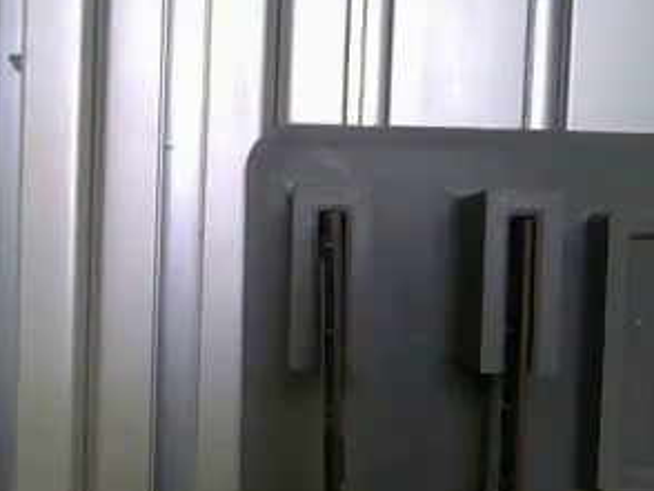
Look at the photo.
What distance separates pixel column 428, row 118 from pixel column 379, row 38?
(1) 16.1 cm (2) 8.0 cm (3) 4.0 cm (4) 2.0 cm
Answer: (4)
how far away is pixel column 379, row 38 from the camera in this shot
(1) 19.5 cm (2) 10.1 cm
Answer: (1)
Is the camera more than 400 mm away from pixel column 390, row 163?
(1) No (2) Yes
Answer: (1)
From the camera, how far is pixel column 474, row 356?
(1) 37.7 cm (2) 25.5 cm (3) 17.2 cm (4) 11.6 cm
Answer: (3)
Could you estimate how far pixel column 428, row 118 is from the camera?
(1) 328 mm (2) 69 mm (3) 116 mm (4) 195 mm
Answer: (4)
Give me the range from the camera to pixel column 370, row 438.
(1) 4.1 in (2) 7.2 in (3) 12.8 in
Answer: (2)
